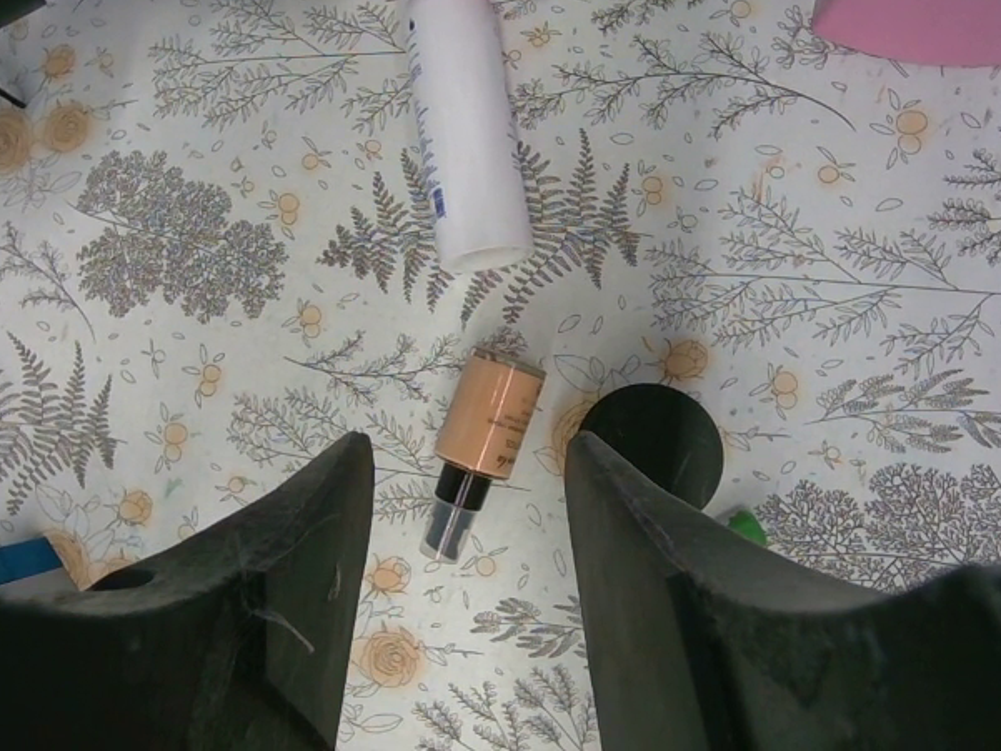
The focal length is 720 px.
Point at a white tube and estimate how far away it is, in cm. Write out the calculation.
Position in the image: (452, 22)
Edge pixels: (417, 116), (508, 102)
Span in the image = sqrt((508 - 417)^2 + (116 - 102)^2) = 92 px
Actual span: about 4.3 cm
Depth = focal length * actual span / span in the image = 720 * 4.3 / 92 = 33.7 cm
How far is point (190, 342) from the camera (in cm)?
37.4
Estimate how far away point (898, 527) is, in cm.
31.1
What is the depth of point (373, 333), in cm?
35.8
